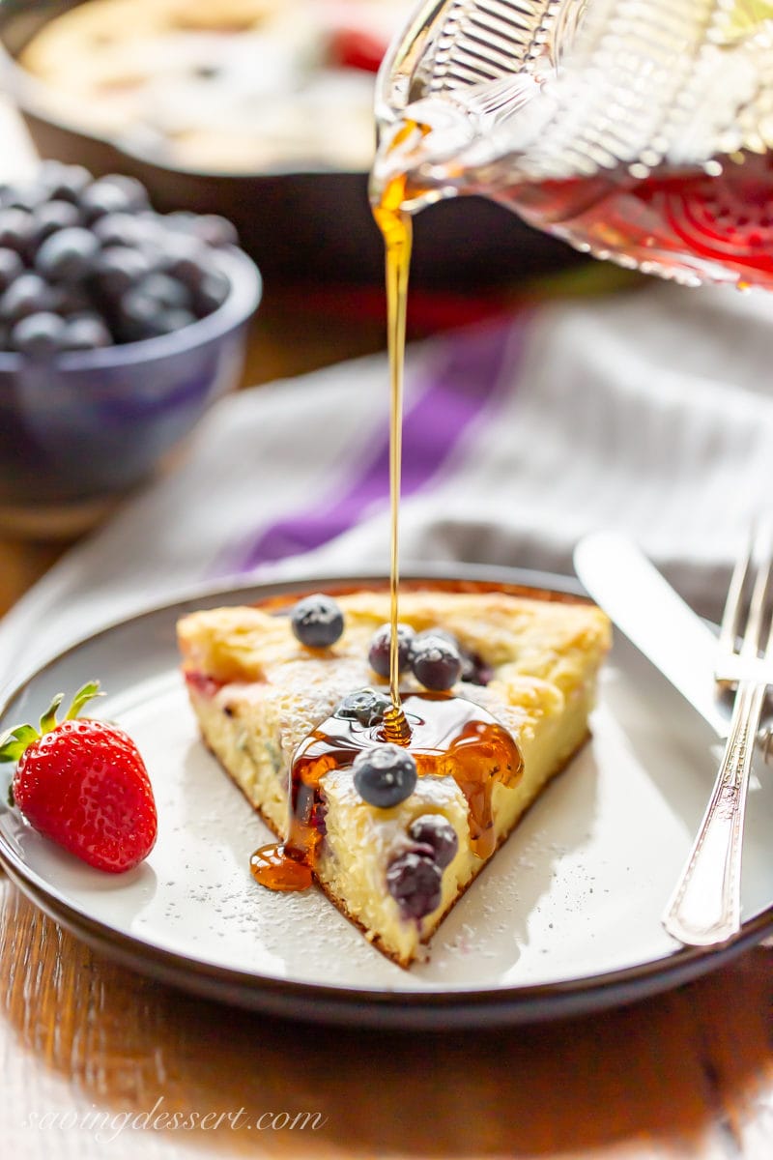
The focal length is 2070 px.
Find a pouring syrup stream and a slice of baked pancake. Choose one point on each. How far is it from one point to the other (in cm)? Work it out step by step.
Pouring syrup stream: at (396, 362), depth ~ 49.2 cm
Slice of baked pancake: at (445, 744), depth ~ 48.8 cm
Offset in the image plane ~ 9.2 cm
Depth offset = 49.2 - 48.8 = 0.4 cm
Distance = sqrt(offset in the image plane**2 + depth offset**2) = sqrt(9.2**2 + 0.4**2) = 9.2 cm
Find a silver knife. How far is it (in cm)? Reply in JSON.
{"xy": [652, 620], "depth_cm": 57.2}
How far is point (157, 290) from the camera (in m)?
0.681
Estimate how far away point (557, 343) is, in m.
0.788
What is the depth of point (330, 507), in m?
0.703
